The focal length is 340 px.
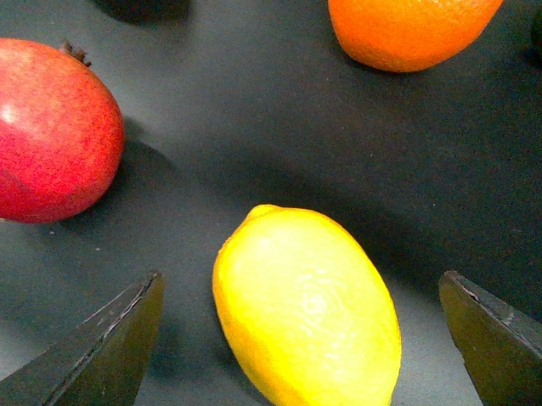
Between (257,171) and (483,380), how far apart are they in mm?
140

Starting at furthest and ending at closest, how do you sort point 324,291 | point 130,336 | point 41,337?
1. point 41,337
2. point 324,291
3. point 130,336

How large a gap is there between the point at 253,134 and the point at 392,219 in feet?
0.307

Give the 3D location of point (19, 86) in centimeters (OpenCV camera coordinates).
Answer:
(-9.2, -4.3, 12.3)

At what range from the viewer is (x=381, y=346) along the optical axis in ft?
0.364

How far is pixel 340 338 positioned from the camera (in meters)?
0.105

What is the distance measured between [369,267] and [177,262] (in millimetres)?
97

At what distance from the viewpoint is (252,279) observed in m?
0.113

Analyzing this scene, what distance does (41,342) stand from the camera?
0.512ft

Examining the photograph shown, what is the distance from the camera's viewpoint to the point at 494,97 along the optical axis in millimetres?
221

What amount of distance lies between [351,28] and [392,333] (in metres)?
0.160

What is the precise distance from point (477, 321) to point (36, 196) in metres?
0.153

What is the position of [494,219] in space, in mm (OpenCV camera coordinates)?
(124, 9, 186)

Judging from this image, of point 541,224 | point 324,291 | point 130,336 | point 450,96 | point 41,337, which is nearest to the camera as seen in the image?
point 130,336

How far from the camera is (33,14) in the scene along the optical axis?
0.228 metres

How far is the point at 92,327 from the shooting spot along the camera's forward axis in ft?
0.240

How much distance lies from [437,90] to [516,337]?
19.0 centimetres

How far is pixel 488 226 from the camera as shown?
0.605ft

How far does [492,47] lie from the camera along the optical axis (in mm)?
238

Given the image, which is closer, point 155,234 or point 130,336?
point 130,336

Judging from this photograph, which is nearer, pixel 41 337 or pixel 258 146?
pixel 41 337

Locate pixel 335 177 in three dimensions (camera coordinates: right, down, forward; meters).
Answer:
(0.037, -0.014, 0.194)

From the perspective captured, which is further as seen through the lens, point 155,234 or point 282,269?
point 155,234
